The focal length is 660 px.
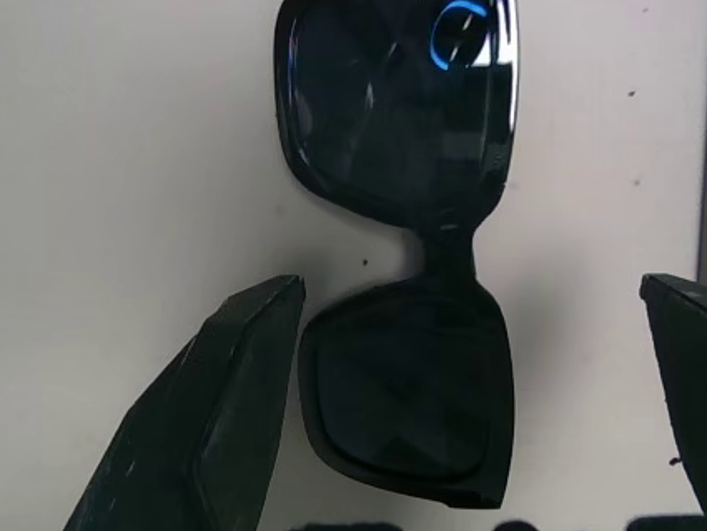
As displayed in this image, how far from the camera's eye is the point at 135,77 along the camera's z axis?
0.479 feet

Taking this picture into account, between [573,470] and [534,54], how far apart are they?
0.440ft

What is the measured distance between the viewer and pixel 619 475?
221mm

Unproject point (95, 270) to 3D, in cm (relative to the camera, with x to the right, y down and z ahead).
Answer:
(-5.9, 0.1, 15.8)

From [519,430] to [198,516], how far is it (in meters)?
0.144

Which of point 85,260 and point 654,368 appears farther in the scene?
point 654,368

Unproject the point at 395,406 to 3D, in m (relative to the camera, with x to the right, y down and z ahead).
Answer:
(0.011, 0.037, 0.176)

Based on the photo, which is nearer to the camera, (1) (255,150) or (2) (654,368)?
(1) (255,150)

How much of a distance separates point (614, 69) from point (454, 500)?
128 mm

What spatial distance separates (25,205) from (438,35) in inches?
3.85

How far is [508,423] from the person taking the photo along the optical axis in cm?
17.9

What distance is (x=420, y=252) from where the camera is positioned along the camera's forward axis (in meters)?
0.176

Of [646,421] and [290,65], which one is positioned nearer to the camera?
[290,65]

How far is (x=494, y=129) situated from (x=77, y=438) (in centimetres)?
12.7

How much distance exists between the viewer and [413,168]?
0.502ft

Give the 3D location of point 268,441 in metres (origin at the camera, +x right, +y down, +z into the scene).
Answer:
(-0.013, 0.028, 0.106)

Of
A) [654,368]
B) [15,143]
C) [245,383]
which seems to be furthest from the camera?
[654,368]

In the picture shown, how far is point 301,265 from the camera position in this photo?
0.556 feet

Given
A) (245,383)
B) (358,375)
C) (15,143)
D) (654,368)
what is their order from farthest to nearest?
(654,368)
(358,375)
(15,143)
(245,383)

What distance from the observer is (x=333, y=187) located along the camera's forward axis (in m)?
0.156

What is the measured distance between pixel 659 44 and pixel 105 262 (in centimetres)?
15.4

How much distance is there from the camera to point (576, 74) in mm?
170

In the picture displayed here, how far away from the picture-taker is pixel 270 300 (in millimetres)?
110
